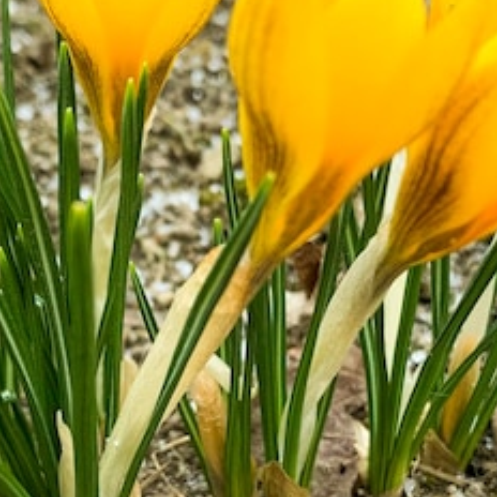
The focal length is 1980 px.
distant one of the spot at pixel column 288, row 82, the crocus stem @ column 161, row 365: the crocus stem @ column 161, row 365
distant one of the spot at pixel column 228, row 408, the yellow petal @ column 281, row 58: the spot at pixel column 228, row 408
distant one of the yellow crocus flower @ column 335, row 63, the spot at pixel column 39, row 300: the spot at pixel column 39, row 300
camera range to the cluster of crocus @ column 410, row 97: 26.4 centimetres
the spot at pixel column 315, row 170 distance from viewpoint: 27.4 centimetres
